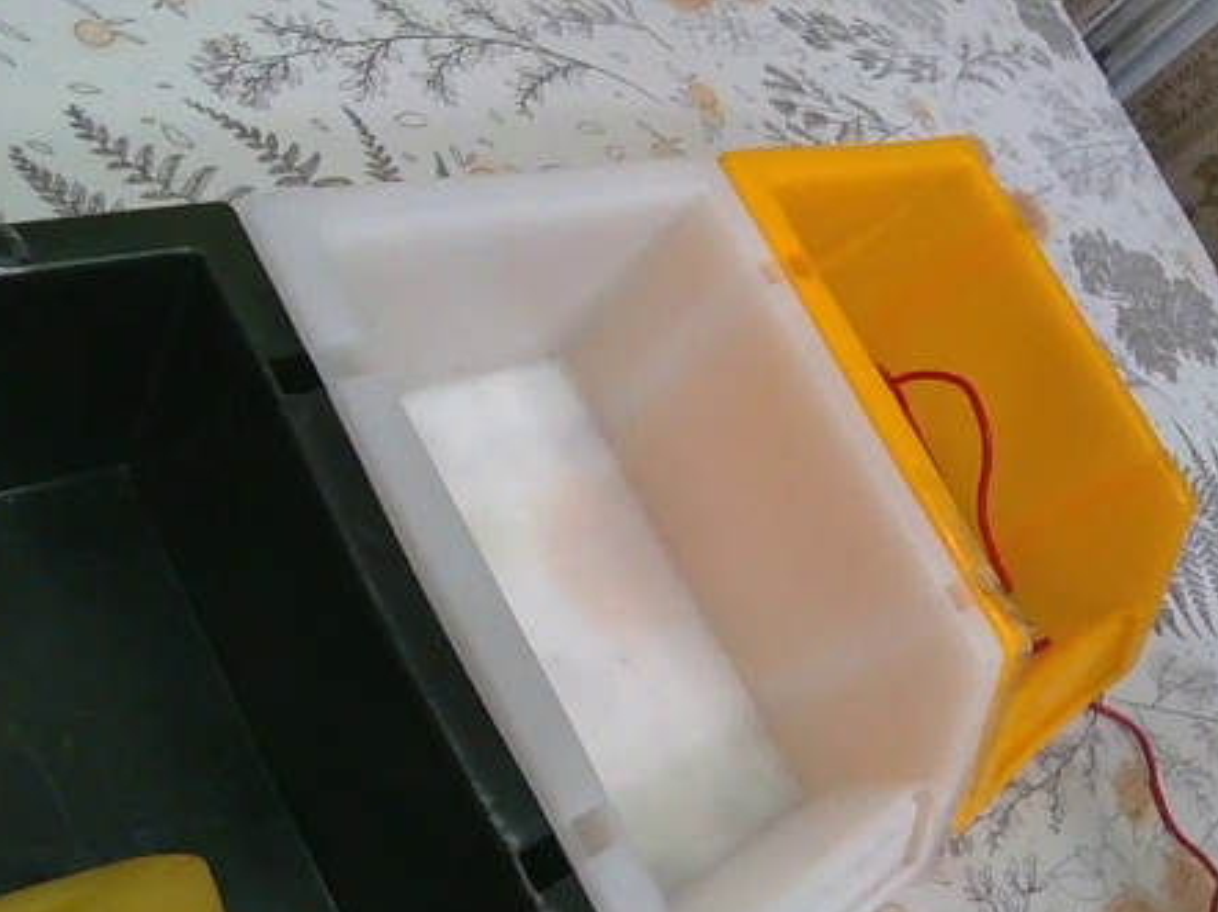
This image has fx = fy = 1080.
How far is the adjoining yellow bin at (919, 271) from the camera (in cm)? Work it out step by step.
Actual size: about 17.6 cm
Edge pixels: (891, 147), (1087, 697)
Size in pixels = sqrt((1087 - 891)^2 + (697 - 147)^2) = 584 px
Depth = focal length * actual size / size in pixels = 1080 * 17.6 / 584 = 32.5 cm
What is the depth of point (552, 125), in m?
0.353
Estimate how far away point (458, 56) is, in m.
0.342
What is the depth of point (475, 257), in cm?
23.0
